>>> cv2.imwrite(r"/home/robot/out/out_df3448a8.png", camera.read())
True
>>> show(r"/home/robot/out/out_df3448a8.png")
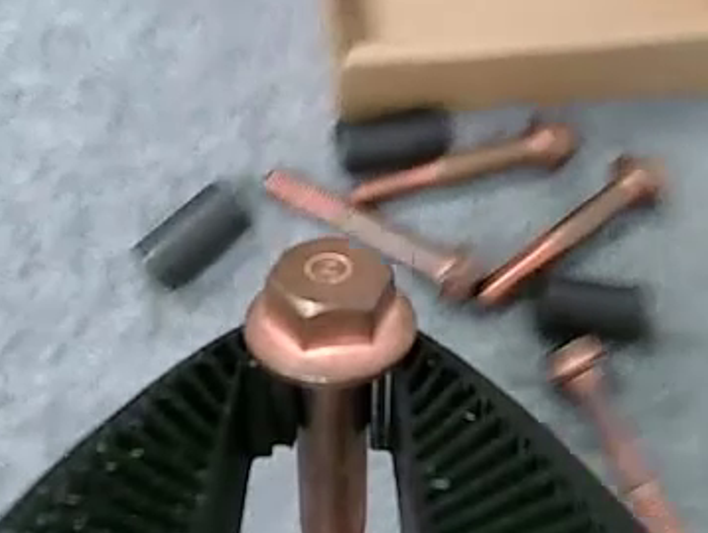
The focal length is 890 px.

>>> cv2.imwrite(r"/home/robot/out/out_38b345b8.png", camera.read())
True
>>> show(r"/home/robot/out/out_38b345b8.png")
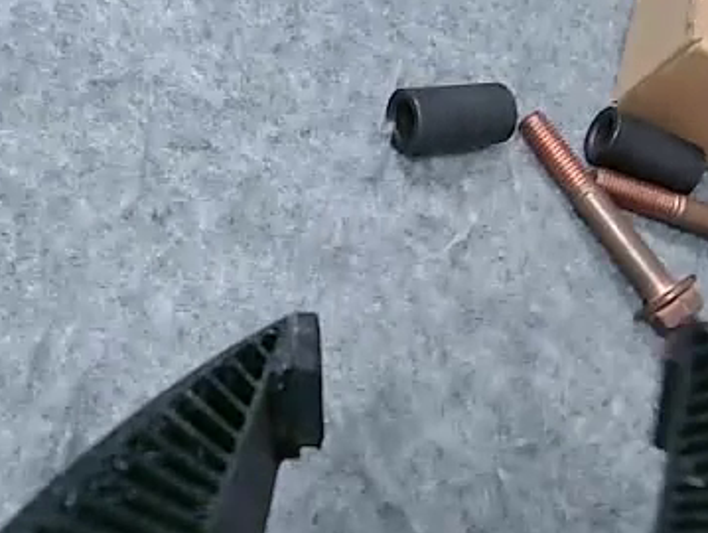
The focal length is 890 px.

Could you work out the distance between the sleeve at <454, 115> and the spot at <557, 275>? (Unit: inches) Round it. I get 2 inches.
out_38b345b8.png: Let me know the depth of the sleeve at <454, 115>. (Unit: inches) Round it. The sleeve at <454, 115> sits about 10 inches away.
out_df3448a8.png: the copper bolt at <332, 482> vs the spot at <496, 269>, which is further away The spot at <496, 269>, I'd say.
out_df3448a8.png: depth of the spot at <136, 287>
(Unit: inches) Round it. It's about 12 inches away.
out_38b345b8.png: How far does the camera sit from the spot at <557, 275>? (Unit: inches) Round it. It's 10 inches away.
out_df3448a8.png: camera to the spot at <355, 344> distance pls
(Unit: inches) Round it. It's about 5 inches away.
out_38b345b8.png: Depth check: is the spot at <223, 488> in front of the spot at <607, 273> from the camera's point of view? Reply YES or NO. YES
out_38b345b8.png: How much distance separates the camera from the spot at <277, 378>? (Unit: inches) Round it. 5 inches or so.
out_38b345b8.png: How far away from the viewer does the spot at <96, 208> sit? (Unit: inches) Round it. Somewhere near 9 inches.
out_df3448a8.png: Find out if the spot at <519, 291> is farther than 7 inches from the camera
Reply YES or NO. YES
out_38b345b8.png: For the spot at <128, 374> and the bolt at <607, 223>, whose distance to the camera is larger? That would be the bolt at <607, 223>.
